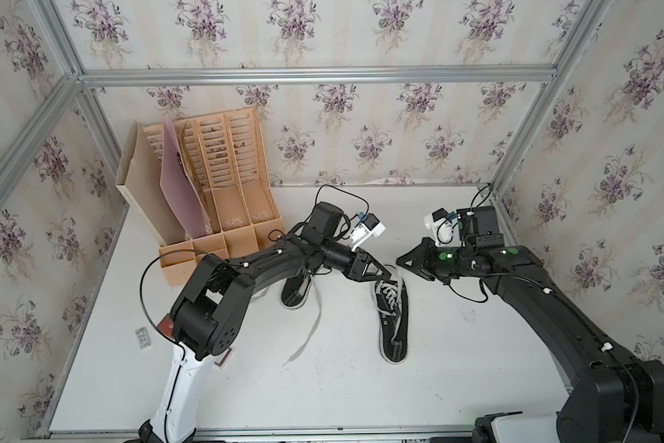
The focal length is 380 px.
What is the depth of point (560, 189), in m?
1.00
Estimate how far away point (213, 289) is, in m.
0.61
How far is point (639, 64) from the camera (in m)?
0.78
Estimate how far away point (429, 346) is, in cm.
90.3
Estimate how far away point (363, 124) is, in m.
1.12
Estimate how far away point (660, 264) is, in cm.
73.7
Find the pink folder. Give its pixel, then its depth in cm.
(194, 221), 97.1 cm
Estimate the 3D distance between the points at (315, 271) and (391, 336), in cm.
24.4
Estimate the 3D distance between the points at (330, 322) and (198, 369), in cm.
42.4
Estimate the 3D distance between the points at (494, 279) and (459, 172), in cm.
73.7
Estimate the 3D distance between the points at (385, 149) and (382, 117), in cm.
12.0
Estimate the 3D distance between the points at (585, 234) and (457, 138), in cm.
42.5
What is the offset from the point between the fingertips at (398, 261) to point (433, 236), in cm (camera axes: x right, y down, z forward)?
4.8, -5.8, -8.5
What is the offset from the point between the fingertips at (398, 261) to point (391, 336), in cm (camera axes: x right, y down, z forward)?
-0.4, 17.7, 4.8
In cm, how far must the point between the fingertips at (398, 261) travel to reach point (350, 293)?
19.7
